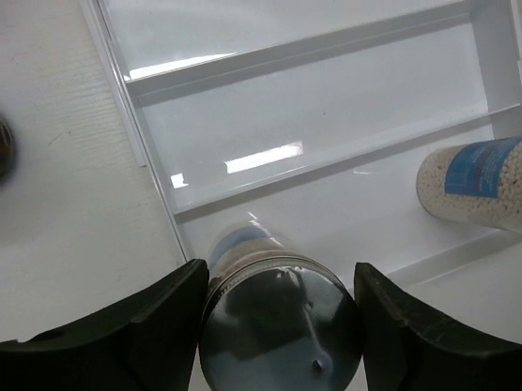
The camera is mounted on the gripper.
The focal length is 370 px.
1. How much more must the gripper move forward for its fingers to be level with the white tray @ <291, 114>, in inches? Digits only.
5.9
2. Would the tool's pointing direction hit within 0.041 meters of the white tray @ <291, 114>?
yes
